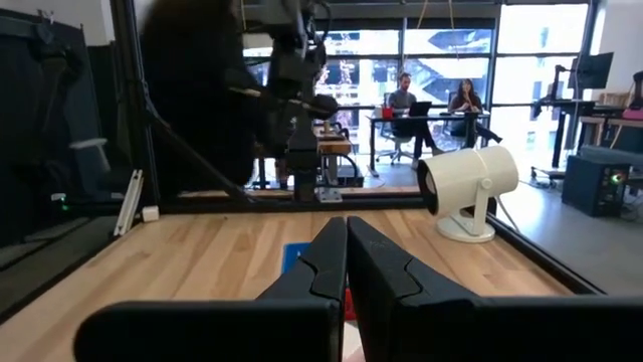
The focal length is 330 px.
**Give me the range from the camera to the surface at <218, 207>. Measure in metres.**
0.76

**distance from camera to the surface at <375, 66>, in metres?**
4.08

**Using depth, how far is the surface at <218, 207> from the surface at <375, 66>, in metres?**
3.75

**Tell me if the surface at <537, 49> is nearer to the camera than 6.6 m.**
yes

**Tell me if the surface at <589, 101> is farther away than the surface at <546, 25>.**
no

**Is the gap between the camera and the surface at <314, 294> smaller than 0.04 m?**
no

